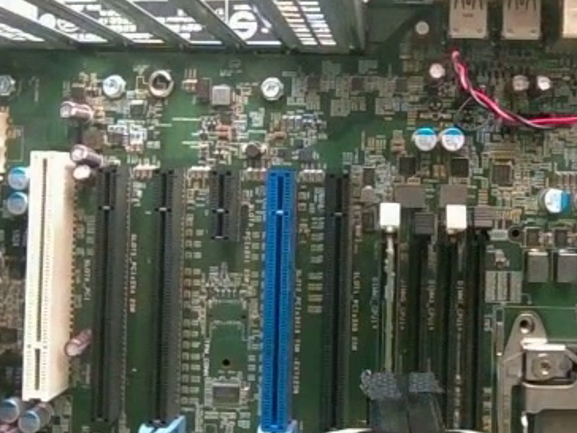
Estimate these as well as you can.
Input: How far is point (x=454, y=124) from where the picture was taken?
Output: About 0.218 m.
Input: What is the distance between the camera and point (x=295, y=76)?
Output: Somewhere near 0.227 m.
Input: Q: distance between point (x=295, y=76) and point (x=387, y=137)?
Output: It comes to 0.040 m.
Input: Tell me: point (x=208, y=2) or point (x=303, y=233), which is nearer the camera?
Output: Point (x=208, y=2) is closer.
